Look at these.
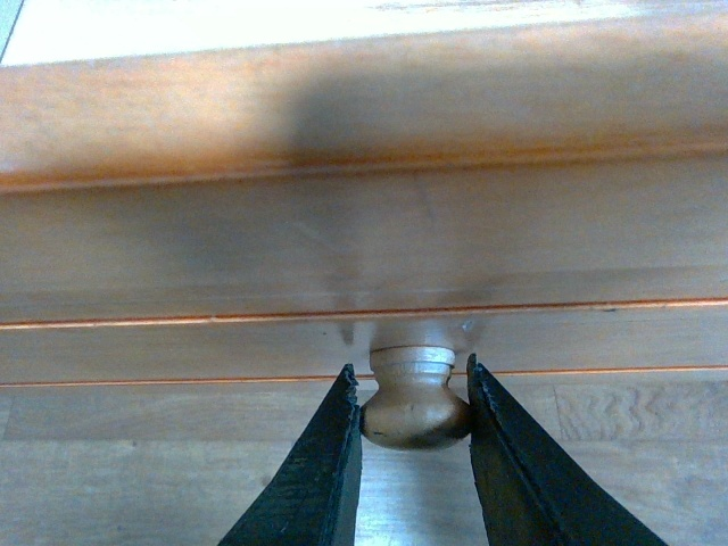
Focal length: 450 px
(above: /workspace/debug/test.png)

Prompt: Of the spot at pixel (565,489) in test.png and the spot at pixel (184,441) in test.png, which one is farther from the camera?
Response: the spot at pixel (184,441) in test.png

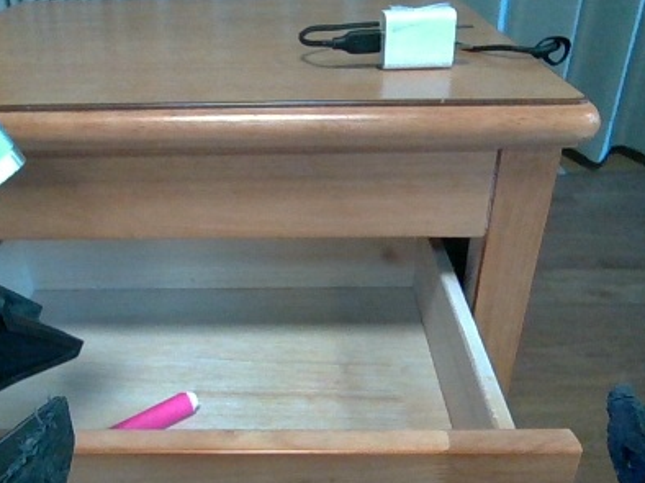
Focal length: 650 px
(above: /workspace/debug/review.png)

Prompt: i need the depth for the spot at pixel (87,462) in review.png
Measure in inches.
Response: 10.7in

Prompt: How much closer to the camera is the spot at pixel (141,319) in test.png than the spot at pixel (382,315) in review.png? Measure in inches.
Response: 18.1in

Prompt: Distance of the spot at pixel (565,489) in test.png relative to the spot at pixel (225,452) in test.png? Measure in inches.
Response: 15.6in

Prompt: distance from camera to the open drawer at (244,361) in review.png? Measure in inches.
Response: 19.2in

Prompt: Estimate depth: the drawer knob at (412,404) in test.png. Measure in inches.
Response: 3.4in

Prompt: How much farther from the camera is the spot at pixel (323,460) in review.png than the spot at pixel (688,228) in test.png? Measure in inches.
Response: 8.5in

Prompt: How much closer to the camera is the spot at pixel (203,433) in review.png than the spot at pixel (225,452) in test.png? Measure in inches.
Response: 5.0in

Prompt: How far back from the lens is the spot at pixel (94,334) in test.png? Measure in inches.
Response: 3.2in

